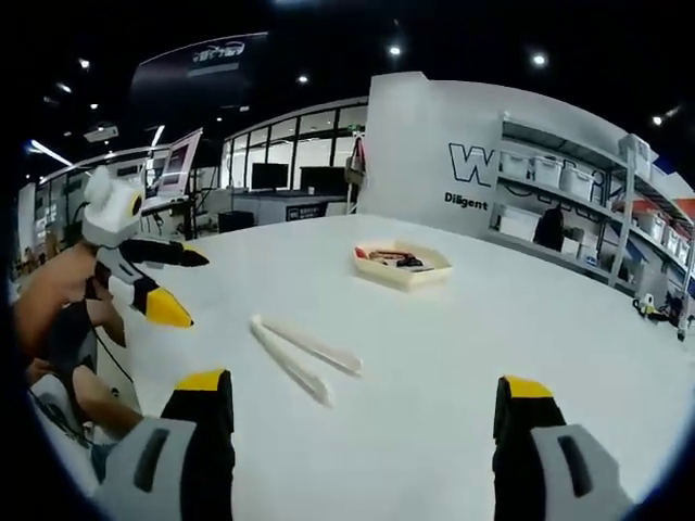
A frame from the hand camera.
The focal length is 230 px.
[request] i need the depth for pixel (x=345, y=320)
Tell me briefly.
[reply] In this image, the depth of pixel (x=345, y=320) is roughly 28.4 centimeters.
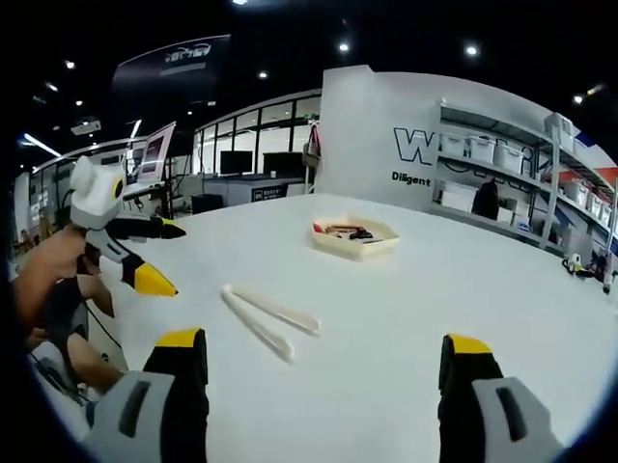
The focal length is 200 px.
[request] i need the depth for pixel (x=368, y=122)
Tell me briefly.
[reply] In this image, the depth of pixel (x=368, y=122) is roughly 231.5 centimeters.
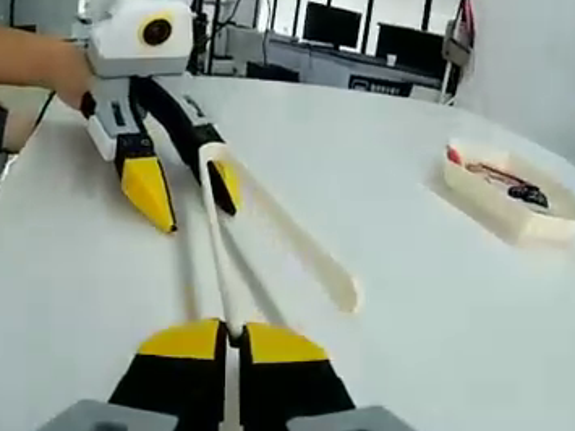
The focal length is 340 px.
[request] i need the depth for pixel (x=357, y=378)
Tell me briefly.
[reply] In this image, the depth of pixel (x=357, y=378) is roughly 13.3 centimeters.
